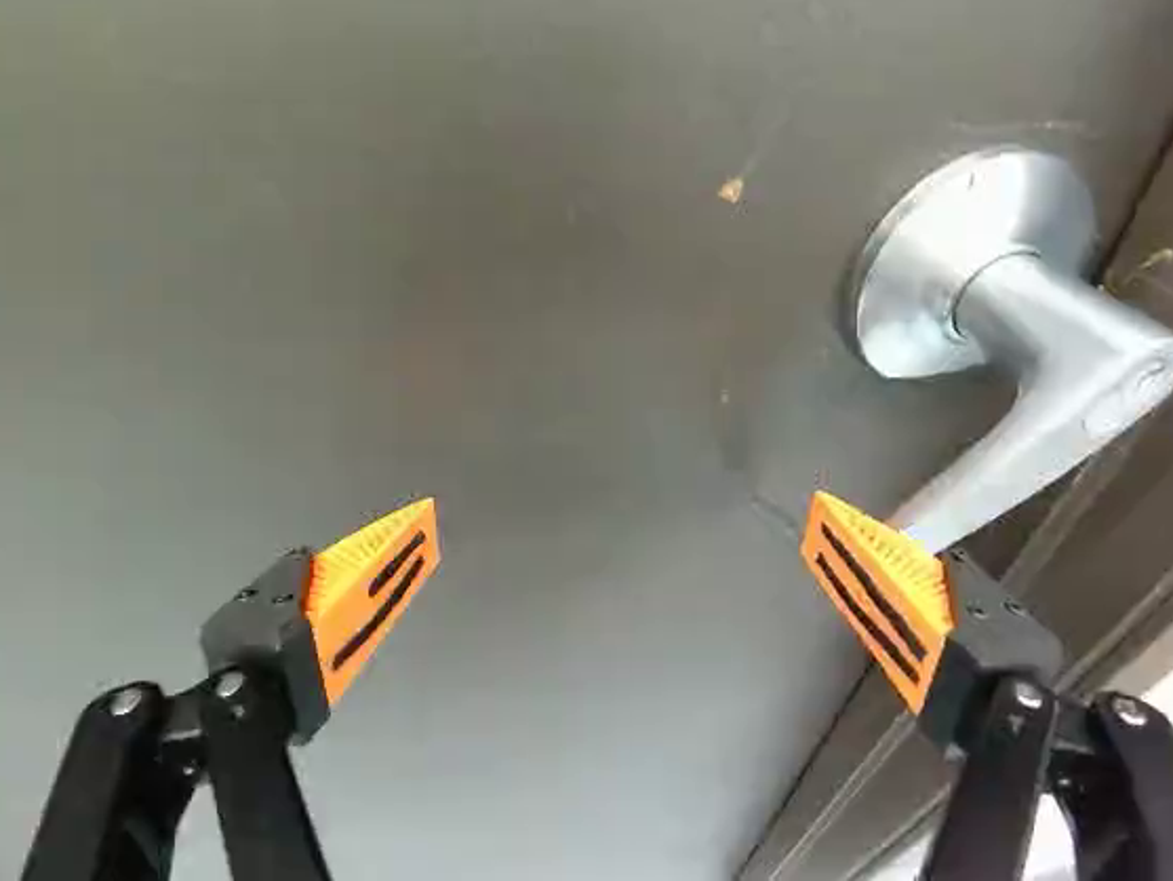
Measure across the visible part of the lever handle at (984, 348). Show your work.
Real size ≈ 9.3 cm
Edges: (892, 208), (1067, 474)
Size in pixels = √((1067 - 892)² + (474 - 208)²) = 318 px
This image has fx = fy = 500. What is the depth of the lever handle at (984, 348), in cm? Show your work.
Depth = focal length · real size / size in pixels = 500 · 9.3 / 318 = 14.6 cm
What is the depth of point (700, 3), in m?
0.12
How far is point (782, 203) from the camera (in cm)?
15.4
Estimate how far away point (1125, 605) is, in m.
0.19
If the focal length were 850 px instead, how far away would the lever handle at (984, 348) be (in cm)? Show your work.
Depth = focal length · real size / size in pixels = 850 · 9.3 / 318 = 24.9 cm
